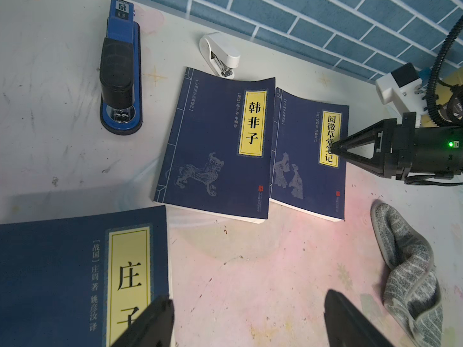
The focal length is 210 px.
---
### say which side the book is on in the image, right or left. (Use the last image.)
left

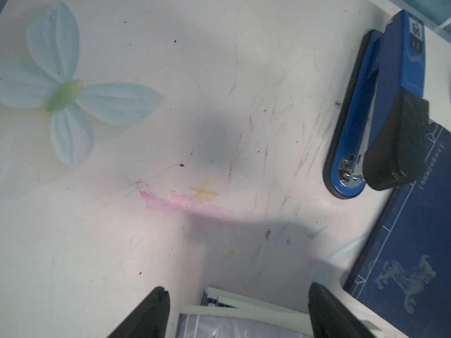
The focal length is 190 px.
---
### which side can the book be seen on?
right

